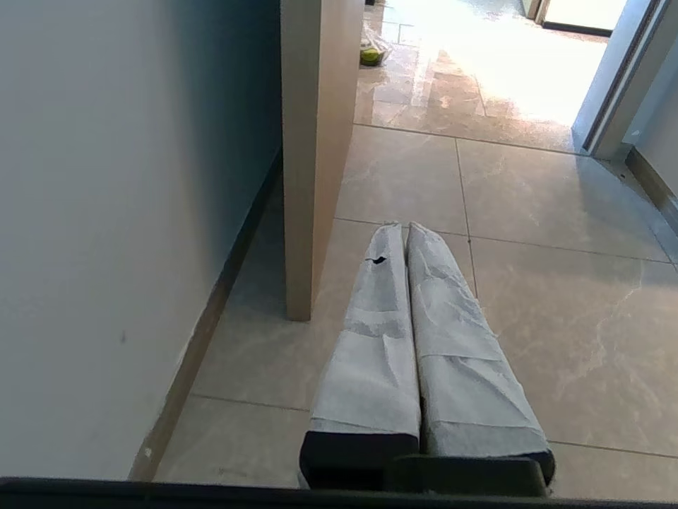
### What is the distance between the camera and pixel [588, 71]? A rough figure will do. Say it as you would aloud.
two hundred fifty centimetres

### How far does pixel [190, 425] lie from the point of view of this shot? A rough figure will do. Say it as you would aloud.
eighty-four centimetres

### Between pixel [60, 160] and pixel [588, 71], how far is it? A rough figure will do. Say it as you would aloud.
two hundred eighty centimetres

